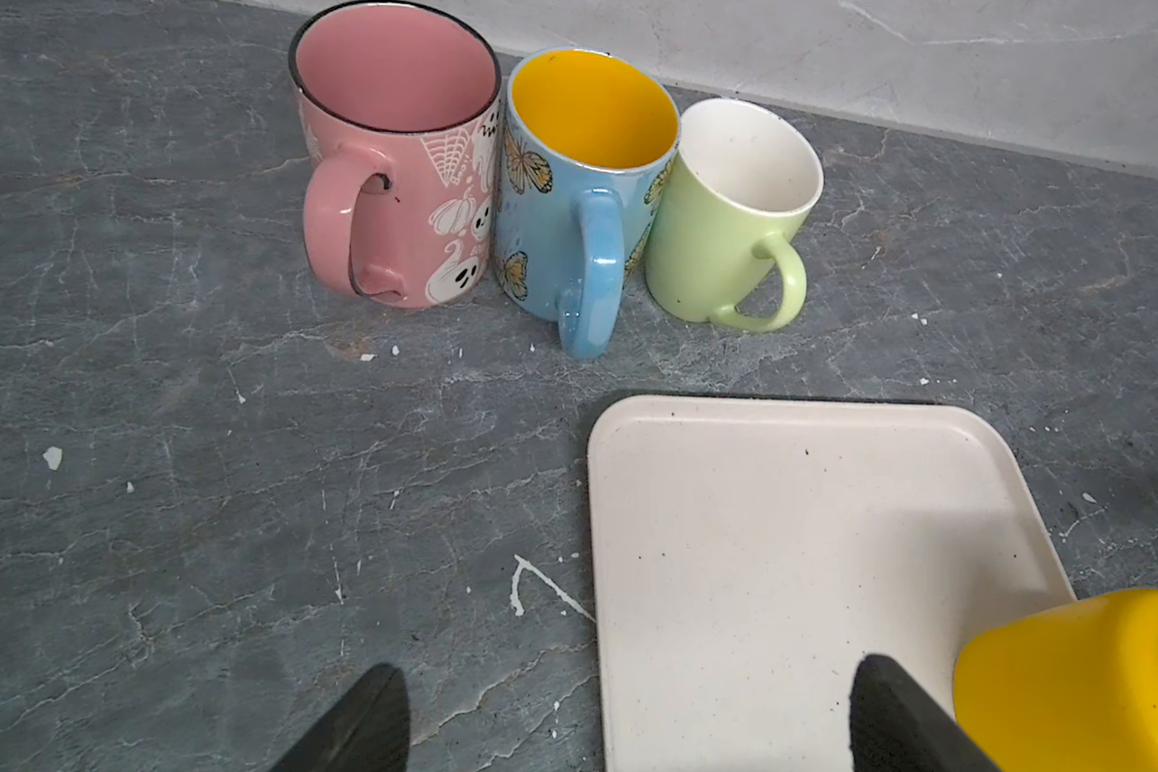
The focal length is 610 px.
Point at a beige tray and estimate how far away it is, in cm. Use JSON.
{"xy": [810, 533], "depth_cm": 32.7}
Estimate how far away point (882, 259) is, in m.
0.465
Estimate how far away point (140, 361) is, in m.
0.289
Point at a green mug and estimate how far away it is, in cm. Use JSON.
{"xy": [744, 179], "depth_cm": 36.3}
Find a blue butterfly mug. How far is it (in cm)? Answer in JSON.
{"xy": [593, 124], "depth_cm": 32.9}
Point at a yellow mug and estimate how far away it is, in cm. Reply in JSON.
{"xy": [1116, 698], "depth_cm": 22.6}
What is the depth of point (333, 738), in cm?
7.7
